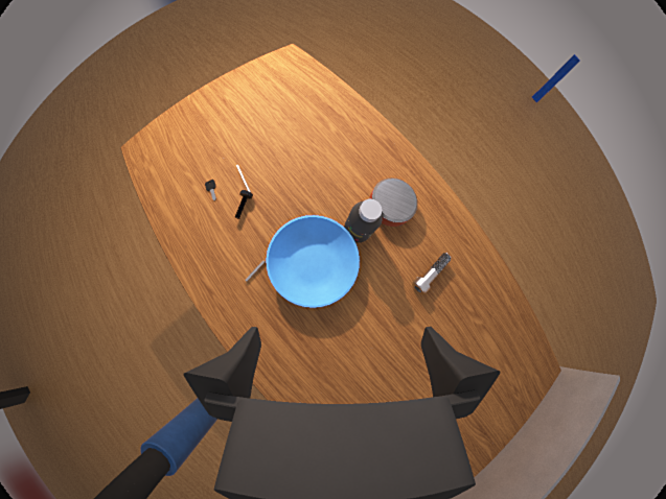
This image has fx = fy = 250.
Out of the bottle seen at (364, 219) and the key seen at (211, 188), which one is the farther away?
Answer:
The key
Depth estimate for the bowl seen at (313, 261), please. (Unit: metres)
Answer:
About 0.42 metres
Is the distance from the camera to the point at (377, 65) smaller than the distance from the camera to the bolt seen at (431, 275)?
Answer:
No
